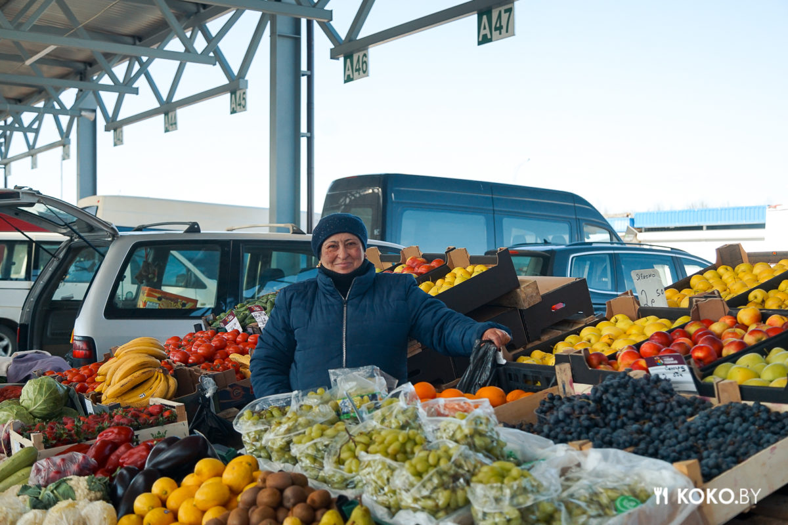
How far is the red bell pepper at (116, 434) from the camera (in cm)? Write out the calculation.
Edge pixels: (98, 434), (132, 439)
True size ~ 15.0 cm
Size in pixels = sqrt((132 - 98)**2 + (439 - 434)**2) = 34 px
Focal length ~ 680 px
Depth = focal length * true size / size in pixels = 680 * 15.0 / 34 = 300.0 cm
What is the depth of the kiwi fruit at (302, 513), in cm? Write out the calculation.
Edge pixels: (292, 507), (313, 521)
True size ~ 6.6 cm
Size in pixels = sqrt((313 - 292)**2 + (521 - 507)**2) = 25 px
Depth = focal length * true size / size in pixels = 680 * 6.6 / 25 = 179.5 cm
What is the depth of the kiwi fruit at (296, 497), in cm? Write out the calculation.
Edge pixels: (281, 497), (307, 497)
True size ~ 6.9 cm
Size in pixels = 307 - 281 = 26 px
Depth = focal length * true size / size in pixels = 680 * 6.9 / 26 = 180.5 cm
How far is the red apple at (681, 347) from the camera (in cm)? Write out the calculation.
Edge pixels: (671, 343), (690, 353)
True size ~ 8.9 cm
Size in pixels = sqrt((690 - 671)**2 + (353 - 343)**2) = 21 px
Depth = focal length * true size / size in pixels = 680 * 8.9 / 21 = 288.2 cm
